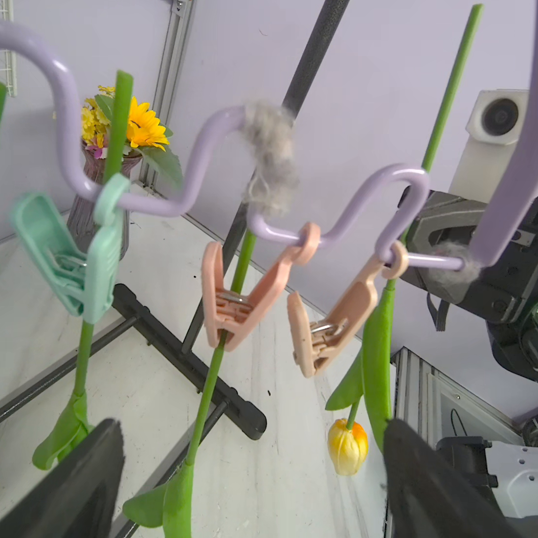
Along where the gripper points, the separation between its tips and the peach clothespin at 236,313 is 1.7 inches.
